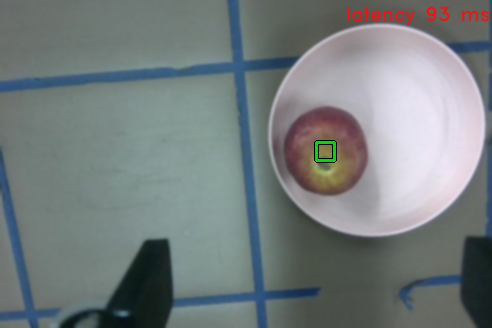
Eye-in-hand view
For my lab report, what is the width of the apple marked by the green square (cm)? Approx. 6.8 centimeters.
